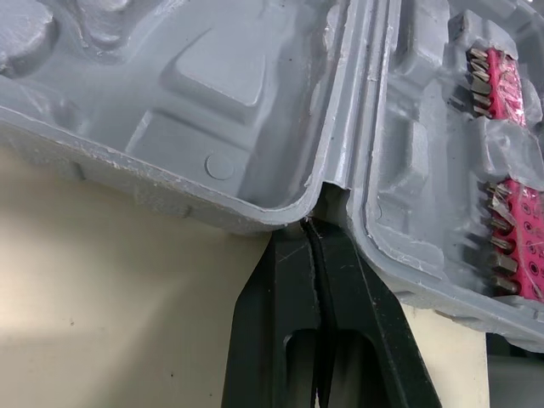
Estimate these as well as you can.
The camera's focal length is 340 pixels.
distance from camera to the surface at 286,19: 12.5 centimetres
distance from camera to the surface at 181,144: 9.1 centimetres
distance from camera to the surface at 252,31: 11.7 centimetres
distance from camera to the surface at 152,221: 8.5 centimetres
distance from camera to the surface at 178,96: 9.6 centimetres
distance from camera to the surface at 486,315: 8.9 centimetres
